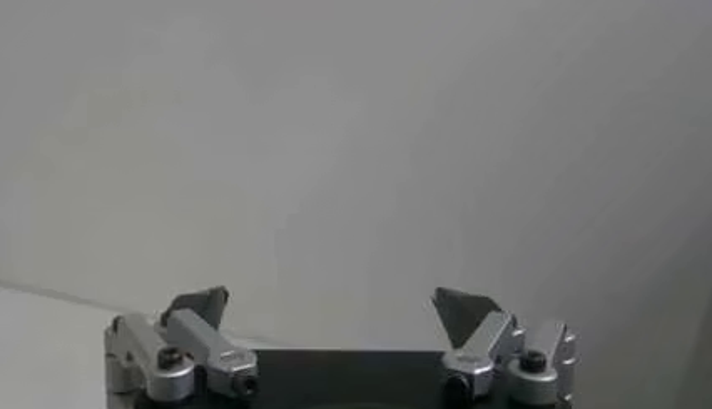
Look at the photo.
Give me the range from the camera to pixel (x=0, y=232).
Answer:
0.57 m
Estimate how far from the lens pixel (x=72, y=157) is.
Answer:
0.57 m
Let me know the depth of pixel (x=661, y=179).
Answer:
0.57 m
